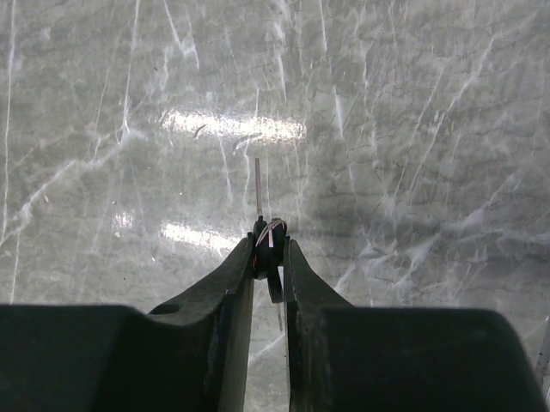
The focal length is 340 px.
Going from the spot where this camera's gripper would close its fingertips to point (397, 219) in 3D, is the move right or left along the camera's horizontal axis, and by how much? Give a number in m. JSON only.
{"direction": "right", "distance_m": 0.065}

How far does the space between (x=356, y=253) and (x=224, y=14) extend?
0.493 ft

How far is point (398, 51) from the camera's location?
0.16 m

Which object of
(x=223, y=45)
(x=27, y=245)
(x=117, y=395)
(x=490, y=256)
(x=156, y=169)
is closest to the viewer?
(x=117, y=395)

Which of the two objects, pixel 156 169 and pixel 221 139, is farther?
pixel 156 169

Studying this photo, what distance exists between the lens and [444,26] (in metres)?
0.15

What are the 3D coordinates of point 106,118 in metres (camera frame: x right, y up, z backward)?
(-0.121, 0.059, -0.231)

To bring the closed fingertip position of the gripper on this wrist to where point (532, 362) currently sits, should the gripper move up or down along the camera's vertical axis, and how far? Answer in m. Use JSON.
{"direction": "down", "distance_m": 0.059}

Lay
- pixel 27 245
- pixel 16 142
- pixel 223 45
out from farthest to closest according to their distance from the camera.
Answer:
pixel 27 245 > pixel 16 142 > pixel 223 45

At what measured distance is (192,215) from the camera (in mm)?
220

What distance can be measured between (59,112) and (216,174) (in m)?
0.14

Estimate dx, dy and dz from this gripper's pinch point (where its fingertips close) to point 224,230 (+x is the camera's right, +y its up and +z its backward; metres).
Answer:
(-0.030, 0.002, -0.064)

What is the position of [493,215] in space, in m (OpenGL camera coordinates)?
(0.099, -0.006, -0.157)

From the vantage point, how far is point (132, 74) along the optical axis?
0.707ft

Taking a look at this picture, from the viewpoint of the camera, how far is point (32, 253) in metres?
0.29

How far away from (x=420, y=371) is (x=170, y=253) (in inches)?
8.78

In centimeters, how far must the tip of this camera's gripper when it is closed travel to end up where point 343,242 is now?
5.4

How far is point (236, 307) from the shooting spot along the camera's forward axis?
0.275ft

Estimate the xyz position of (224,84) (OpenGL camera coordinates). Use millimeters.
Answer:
(-32, 69, -193)

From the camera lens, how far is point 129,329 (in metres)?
0.04

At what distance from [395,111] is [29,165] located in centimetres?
28.1

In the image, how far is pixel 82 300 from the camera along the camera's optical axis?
0.915 ft

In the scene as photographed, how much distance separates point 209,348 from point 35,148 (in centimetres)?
28.5

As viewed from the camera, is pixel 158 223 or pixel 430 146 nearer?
pixel 430 146

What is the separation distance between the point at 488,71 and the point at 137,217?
0.733ft

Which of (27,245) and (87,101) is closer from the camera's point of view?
(87,101)

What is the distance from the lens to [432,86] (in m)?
0.15
